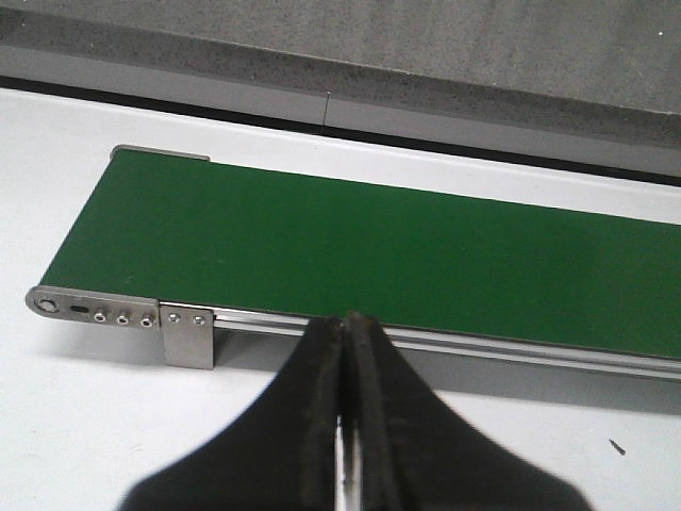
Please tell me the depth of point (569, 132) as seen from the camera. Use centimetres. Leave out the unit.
59.8
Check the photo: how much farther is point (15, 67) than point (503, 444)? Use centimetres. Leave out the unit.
20.5
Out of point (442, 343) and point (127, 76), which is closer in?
point (442, 343)
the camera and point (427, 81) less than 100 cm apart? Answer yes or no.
yes
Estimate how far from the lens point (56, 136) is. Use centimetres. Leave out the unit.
53.8
